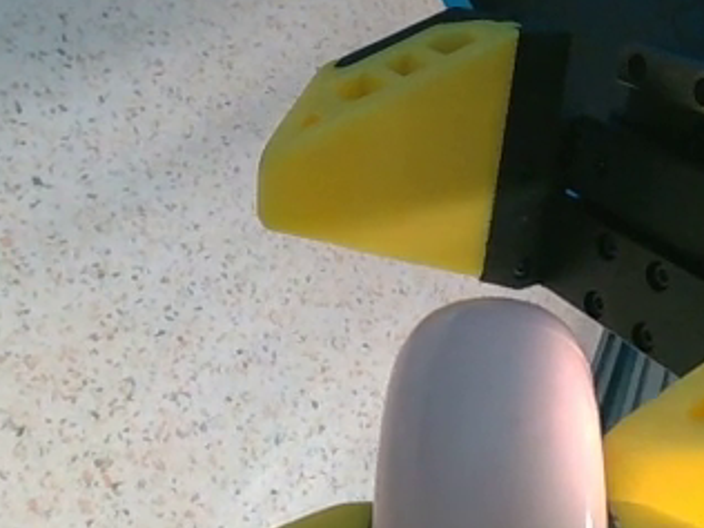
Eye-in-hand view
(1) For this image, determine the depth of the spot at (x=578, y=134). Use inches. Return JSON.
Solution: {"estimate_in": 7.7}
(2) Distance, the pink charging case at pixel (x=491, y=526) to the spot at (x=509, y=83) (inches)? Return JSON.
Solution: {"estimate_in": 5.1}
(3) Which of the spot at (x=509, y=83) or the pink charging case at pixel (x=491, y=526) is the shorter distance from the camera? Return JSON.
Solution: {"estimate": "pink charging case at pixel (x=491, y=526)"}
(4) When you look at this picture and think about how far things are from the camera, which would you say is nearer, the spot at (x=21, y=393) or the spot at (x=529, y=145)? Return JSON.
Solution: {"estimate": "spot at (x=529, y=145)"}
(5) At what distance from the camera does the spot at (x=631, y=517) appear (inches)? Return JSON.
Solution: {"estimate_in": 3.2}
(6) If I drew a straight line from the spot at (x=344, y=480) to the spot at (x=578, y=134), how long would it be (inches)? Return JSON.
Solution: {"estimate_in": 9.0}
(7) Estimate how far from the lens the spot at (x=344, y=480) is. Use inches. Return JSON.
Solution: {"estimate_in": 14.9}
